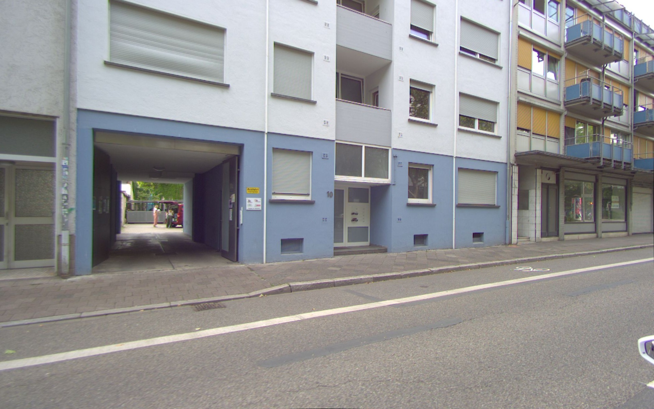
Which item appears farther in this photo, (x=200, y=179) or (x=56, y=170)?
(x=200, y=179)

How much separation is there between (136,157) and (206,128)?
3985mm

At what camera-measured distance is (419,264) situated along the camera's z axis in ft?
29.3

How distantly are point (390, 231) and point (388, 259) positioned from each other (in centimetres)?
184

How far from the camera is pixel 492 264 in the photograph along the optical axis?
9628 mm

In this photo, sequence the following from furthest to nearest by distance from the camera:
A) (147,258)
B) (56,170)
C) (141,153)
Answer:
(141,153)
(147,258)
(56,170)

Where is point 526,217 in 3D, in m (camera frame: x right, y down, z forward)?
(9.15, 0.47, 15.61)

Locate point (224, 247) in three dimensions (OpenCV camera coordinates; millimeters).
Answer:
(-2990, 1115, 9581)

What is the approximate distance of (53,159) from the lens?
6.73m

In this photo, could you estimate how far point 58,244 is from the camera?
6.75 meters

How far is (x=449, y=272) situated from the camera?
8392 mm

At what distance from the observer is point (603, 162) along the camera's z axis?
16398 millimetres

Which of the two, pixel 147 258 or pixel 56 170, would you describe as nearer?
pixel 56 170

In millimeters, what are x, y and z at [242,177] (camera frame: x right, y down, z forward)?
(-2250, -739, 8696)

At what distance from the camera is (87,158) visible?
7.06 meters

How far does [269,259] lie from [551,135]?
1514cm

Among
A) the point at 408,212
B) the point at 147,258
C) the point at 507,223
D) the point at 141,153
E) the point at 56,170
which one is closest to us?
the point at 56,170

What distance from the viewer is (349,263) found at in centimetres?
873

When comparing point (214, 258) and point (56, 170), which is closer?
point (56, 170)

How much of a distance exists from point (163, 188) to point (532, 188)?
1761 inches

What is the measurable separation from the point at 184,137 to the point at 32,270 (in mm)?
4177

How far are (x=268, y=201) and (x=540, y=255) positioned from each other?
9343mm

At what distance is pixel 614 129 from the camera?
2000 cm
